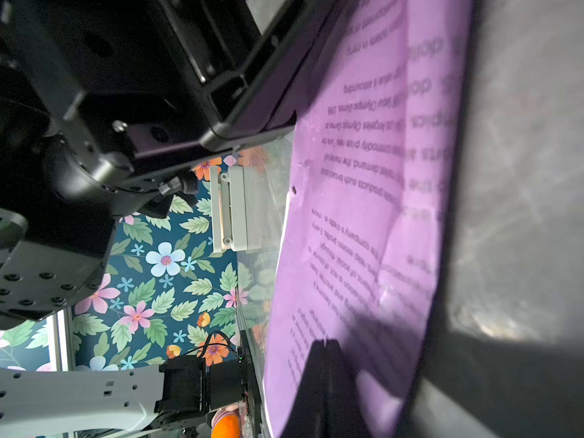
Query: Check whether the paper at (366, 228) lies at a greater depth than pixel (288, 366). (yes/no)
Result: No.
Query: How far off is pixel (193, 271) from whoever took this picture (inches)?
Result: It's roughly 30.9in from the lens.
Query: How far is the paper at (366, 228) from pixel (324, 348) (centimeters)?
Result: ~4.2cm
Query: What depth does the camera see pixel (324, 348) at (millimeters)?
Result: Depth: 87mm.
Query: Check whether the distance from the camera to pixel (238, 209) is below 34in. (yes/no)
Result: Yes.
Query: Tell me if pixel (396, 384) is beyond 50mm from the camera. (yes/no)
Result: Yes.
